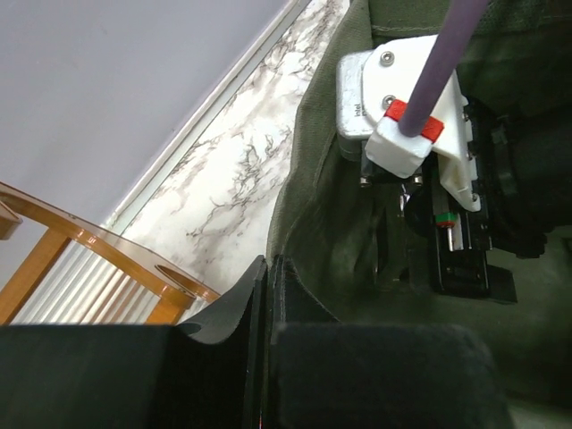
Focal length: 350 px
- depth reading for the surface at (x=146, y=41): 40 centimetres
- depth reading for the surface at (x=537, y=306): 37 centimetres
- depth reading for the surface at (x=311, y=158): 18 centimetres
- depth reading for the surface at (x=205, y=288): 39 centimetres
